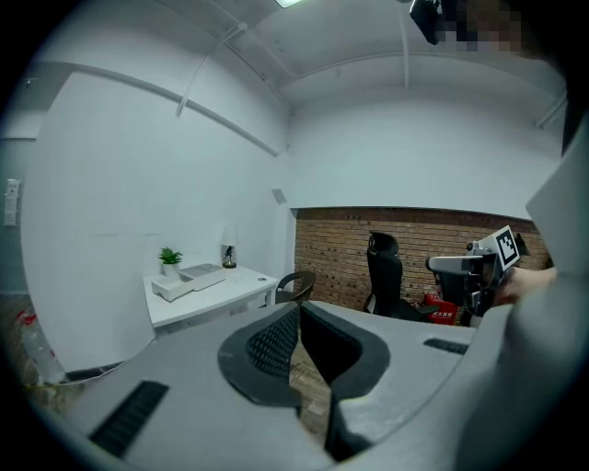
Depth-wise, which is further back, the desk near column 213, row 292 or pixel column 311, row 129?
Pixel column 311, row 129 is farther.
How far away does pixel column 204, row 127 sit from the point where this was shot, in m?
0.924 m from the camera.
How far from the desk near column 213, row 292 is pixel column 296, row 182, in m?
1.574 m or so.
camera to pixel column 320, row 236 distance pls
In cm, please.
It's 181.0 cm away.
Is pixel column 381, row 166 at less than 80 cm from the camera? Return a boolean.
false
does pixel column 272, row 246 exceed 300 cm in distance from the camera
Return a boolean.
false
